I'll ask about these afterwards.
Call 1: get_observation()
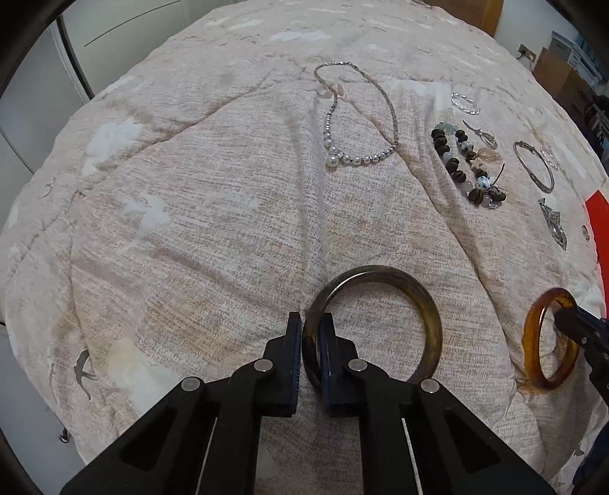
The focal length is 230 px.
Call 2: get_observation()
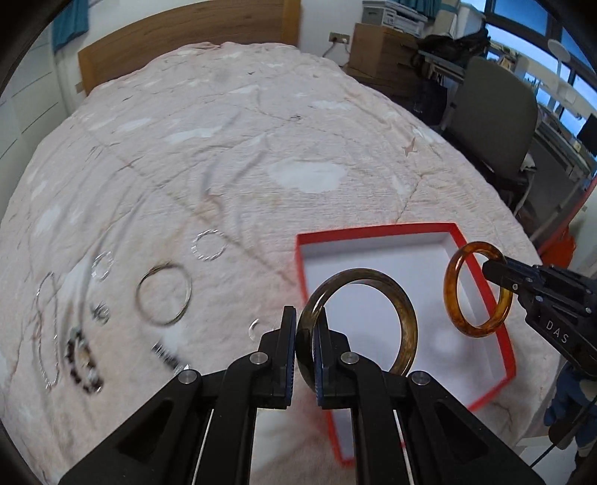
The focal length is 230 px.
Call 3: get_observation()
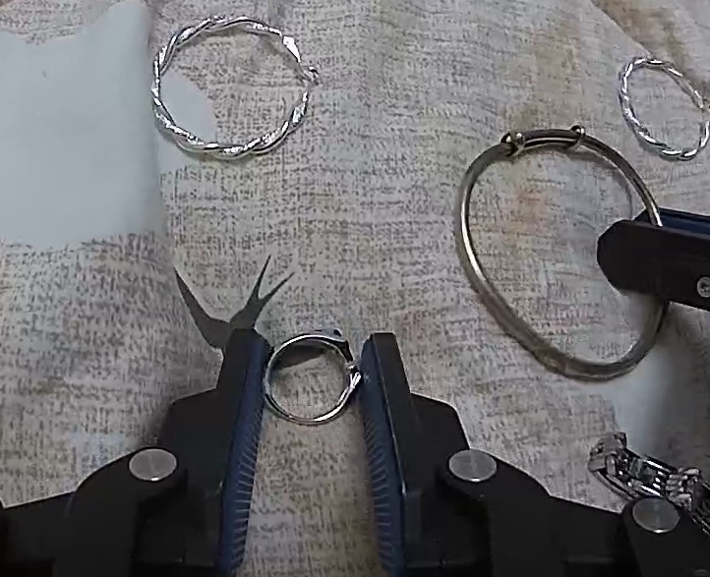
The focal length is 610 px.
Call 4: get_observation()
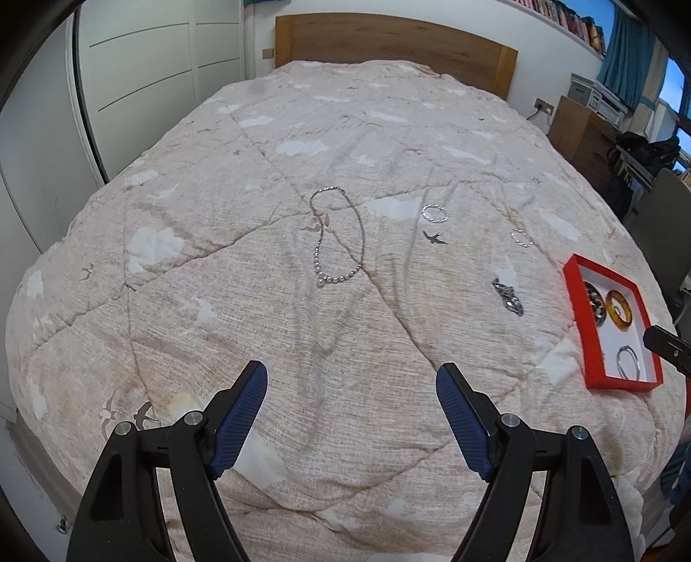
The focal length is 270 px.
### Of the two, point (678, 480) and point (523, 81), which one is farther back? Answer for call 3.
point (523, 81)

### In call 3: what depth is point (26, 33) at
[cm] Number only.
12.1

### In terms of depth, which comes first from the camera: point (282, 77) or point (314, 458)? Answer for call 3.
point (314, 458)

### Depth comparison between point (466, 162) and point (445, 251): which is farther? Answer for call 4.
point (466, 162)

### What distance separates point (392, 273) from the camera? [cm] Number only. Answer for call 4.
28.2

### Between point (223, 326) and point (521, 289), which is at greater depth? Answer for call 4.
point (521, 289)

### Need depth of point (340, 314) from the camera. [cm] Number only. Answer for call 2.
21.4

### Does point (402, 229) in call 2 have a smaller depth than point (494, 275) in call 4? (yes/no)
Yes.

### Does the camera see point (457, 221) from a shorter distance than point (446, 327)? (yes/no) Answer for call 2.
No.

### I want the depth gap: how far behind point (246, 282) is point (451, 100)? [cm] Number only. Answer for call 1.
6.3

